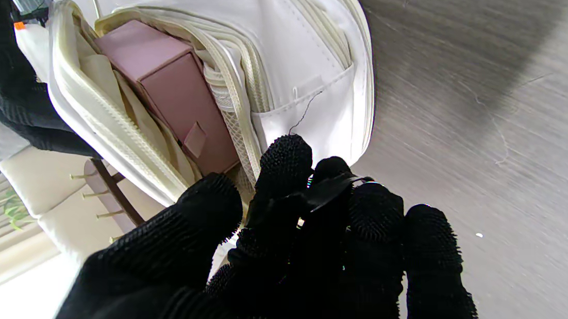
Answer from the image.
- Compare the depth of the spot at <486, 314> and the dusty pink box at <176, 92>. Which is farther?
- the spot at <486, 314>
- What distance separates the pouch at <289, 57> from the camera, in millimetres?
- 149 millimetres
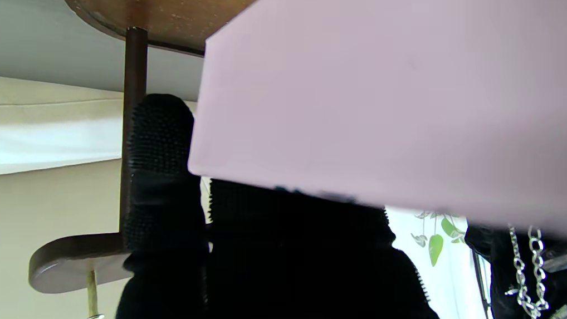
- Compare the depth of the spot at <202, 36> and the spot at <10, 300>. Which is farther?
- the spot at <10, 300>
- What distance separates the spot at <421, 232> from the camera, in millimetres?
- 859 millimetres
